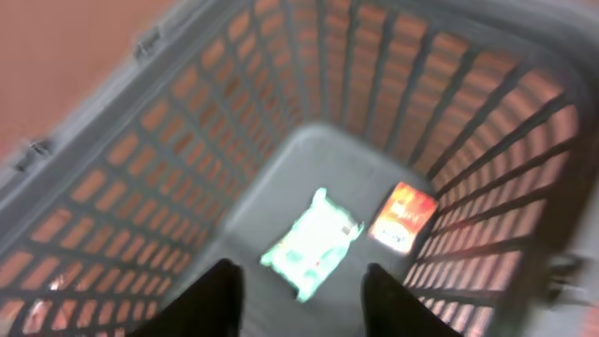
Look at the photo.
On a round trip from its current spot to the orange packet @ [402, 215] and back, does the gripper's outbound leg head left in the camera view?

no

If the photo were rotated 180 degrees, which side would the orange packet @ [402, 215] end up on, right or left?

left

